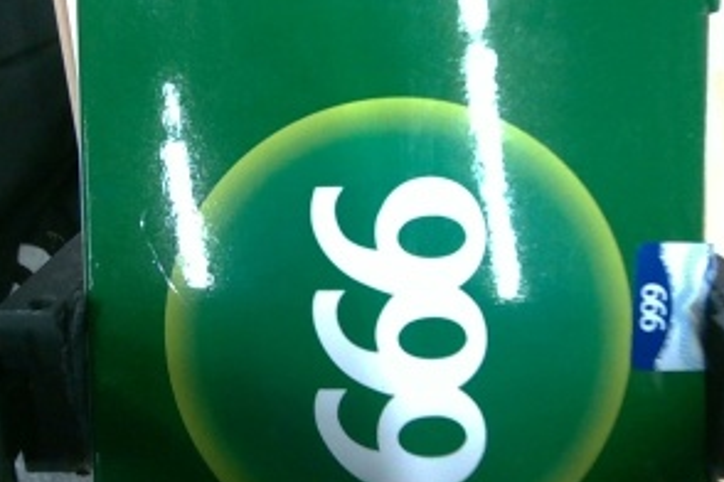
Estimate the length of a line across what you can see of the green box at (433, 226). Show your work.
Physical size ≈ 7.6 cm
Edges: (87, 226), (700, 226)
Size in the image = 700 − 87 = 613 px
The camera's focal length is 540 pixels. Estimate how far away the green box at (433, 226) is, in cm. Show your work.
Depth = focal length × physical size ÷ size in the image = 540 × 7.6 ÷ 613 = 6.7 cm
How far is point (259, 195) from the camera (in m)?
0.064
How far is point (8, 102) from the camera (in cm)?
30.1
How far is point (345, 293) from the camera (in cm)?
6.5
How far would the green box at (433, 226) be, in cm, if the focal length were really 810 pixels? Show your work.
Depth = focal length × physical size ÷ size in the image = 810 × 7.6 ÷ 613 = 10.0 cm
